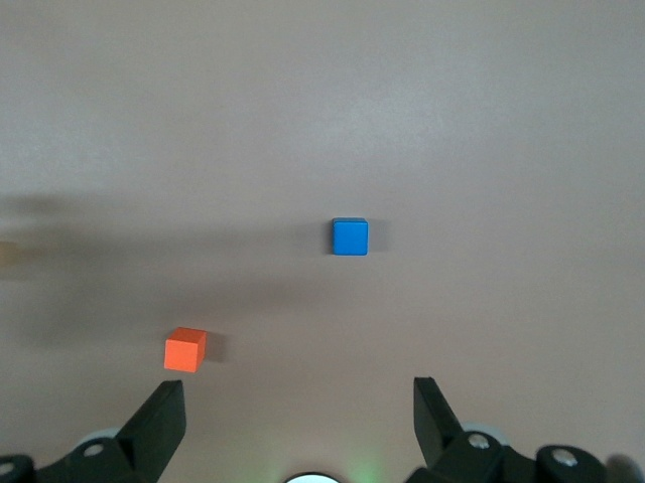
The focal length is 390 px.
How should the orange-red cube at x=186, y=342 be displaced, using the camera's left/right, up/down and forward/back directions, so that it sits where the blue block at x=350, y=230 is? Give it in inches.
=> right: 9.8 / up: 6.8 / back: 1.5
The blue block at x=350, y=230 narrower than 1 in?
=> No.
